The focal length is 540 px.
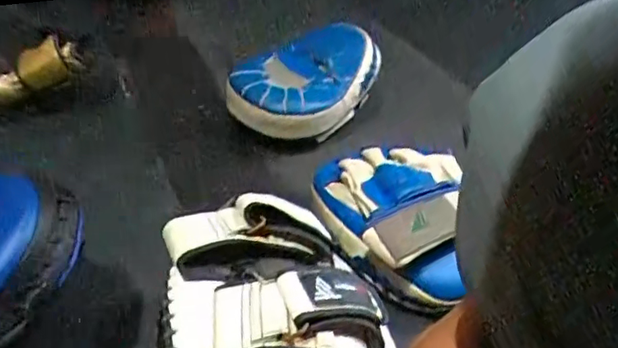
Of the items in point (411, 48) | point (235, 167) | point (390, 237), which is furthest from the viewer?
point (411, 48)

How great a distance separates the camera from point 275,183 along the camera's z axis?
0.915m

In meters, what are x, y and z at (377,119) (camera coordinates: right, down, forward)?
(0.124, -0.098, 0.976)

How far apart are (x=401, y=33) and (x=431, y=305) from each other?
1.750 feet

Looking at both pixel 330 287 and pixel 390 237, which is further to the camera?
pixel 390 237

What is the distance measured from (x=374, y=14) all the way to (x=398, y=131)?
265mm

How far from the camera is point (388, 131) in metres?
1.025

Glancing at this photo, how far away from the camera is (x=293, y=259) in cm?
51.6

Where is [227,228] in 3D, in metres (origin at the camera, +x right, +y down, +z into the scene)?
(-0.073, 0.050, 0.487)

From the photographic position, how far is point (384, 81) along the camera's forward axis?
37.00 inches

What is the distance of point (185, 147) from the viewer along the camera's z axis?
2.441 ft

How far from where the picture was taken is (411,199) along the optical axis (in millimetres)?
593

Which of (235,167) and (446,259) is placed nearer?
(446,259)

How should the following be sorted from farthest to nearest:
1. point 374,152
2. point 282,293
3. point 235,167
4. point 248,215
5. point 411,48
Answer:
point 411,48, point 235,167, point 374,152, point 248,215, point 282,293

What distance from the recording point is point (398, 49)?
0.950 m

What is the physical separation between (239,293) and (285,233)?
0.091 metres

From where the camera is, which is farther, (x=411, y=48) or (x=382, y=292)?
(x=411, y=48)

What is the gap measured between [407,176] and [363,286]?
0.232 metres

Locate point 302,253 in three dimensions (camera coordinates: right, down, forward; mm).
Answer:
(-6, 77, 520)

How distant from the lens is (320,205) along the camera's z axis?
0.667 metres

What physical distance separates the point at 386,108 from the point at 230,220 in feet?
1.811

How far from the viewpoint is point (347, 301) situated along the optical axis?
0.424 meters

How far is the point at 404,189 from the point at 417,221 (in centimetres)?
6.3
